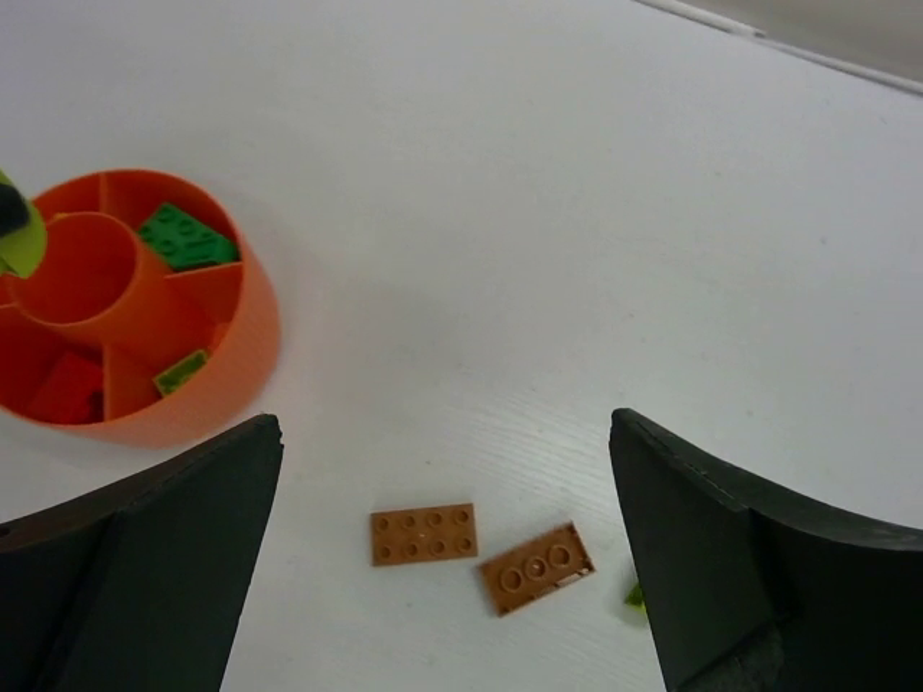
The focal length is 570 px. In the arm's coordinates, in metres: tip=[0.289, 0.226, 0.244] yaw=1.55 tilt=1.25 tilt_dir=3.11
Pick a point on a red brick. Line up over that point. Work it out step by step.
Red brick: pixel (64, 388)
Going straight down, the gripper lands at: (450, 509)
Offset right in the image ≈ -0.224 m
Offset up in the image ≈ 0.064 m
Image right, in the arm's axes = (cos(yaw), sin(yaw)) = (cos(1.55), sin(1.55)) = (0.021, 1.000)
Image up, in the arm's axes = (-sin(yaw), cos(yaw)) = (-1.000, 0.021)
Move = offset right × image right + offset up × image up = -0.224 × (0.021, 1.000) + 0.064 × (-1.000, 0.021) = (-0.069, -0.223) m
Goal = tip + move = (0.289, 0.226) + (-0.069, -0.223) = (0.220, 0.003) m
Distance to move = √((-0.069)² + (-0.223)²) = 0.233 m
Lined up to begin with (within 0.02 m)? 0.233 ≥ 0.02, so no
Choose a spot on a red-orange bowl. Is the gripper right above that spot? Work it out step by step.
Red-orange bowl: pixel (231, 369)
Going straight down, the gripper lands at: (450, 509)
Offset right in the image ≈ -0.116 m
Offset up in the image ≈ 0.066 m
Image right, in the arm's axes = (cos(yaw), sin(yaw)) = (cos(1.55), sin(1.55)) = (0.021, 1.000)
Image up, in the arm's axes = (-sin(yaw), cos(yaw)) = (-1.000, 0.021)
Move = offset right × image right + offset up × image up = -0.116 × (0.021, 1.000) + 0.066 × (-1.000, 0.021) = (-0.068, -0.115) m
Goal = tip + move = (0.289, 0.226) + (-0.068, -0.115) = (0.221, 0.111) m
Distance to move = √((-0.068)² + (-0.115)²) = 0.134 m
Lined up (within 0.02 m)? 0.134 ≥ 0.02, so no
